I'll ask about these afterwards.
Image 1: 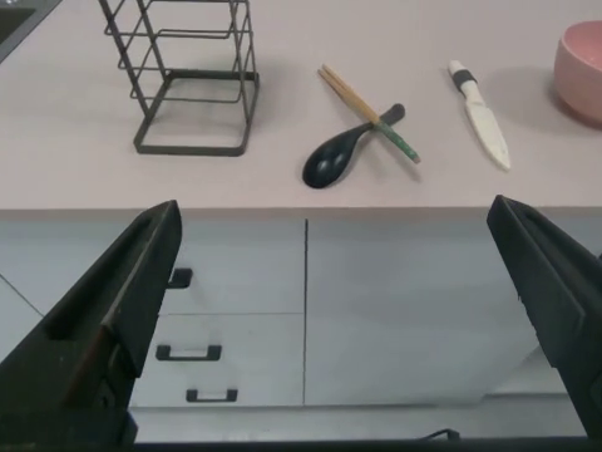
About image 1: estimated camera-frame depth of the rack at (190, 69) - 52.9 cm
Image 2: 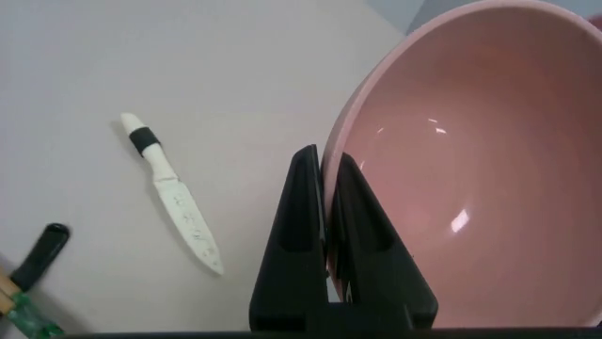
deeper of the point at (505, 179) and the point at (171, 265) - the point at (171, 265)
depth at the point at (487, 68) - 14.0 cm
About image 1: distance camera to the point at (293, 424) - 99.8 cm
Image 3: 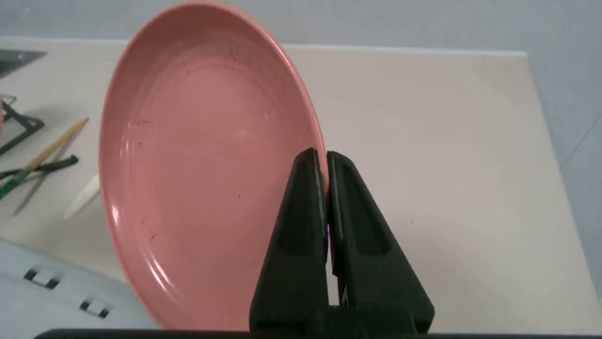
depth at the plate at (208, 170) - 17.0 cm
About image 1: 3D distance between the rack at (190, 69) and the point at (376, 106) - 24.2 cm
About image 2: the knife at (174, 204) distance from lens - 29.8 cm
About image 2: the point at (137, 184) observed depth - 30.6 cm
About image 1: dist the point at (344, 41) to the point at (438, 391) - 71.5 cm
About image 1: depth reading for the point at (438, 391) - 87.0 cm
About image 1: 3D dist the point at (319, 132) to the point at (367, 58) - 19.8 cm
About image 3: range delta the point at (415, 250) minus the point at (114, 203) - 16.9 cm
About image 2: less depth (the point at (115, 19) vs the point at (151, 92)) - the point at (151, 92)
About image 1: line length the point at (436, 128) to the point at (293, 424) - 81.5 cm
